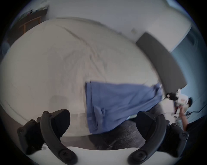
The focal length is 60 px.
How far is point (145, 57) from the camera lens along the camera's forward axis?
87.8cm

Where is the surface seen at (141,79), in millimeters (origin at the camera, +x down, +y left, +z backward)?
(-22, -257, -369)

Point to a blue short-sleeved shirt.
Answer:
[117,100]

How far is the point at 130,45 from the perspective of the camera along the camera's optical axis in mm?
722

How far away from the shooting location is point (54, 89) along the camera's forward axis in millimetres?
126

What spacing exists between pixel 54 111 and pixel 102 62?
24.5 centimetres

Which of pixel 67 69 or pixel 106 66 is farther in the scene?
pixel 106 66

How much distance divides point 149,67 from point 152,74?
0.347 feet

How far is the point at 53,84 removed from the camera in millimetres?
129

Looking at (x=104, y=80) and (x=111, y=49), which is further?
(x=111, y=49)

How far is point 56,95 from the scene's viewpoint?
123 millimetres

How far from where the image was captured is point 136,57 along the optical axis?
0.540 m

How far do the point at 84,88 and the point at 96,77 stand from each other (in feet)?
0.191

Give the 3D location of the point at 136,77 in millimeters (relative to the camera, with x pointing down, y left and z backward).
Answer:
(-30, -206, -343)

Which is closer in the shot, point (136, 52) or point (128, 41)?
point (136, 52)

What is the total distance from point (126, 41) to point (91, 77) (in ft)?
2.940

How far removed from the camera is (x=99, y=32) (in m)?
0.448

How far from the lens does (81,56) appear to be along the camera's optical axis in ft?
0.697
